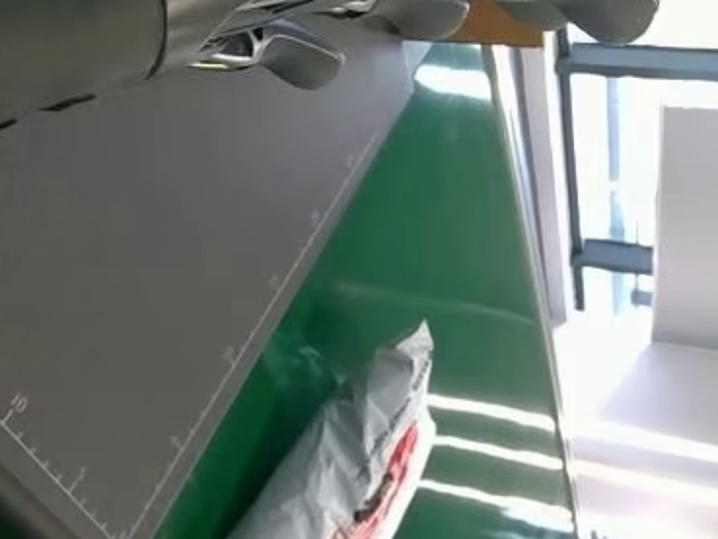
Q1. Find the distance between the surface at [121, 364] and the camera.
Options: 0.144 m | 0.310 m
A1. 0.310 m

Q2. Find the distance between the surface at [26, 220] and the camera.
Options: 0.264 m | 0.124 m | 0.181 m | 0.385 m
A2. 0.264 m

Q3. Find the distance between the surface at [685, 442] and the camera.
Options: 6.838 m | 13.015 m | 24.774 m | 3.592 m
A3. 3.592 m

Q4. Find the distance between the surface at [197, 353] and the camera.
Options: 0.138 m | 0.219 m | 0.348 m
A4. 0.348 m

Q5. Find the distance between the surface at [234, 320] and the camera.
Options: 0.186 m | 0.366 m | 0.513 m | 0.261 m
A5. 0.366 m

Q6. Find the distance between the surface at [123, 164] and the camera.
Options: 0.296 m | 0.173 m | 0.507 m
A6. 0.296 m

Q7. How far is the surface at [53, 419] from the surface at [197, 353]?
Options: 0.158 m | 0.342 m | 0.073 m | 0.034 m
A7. 0.073 m

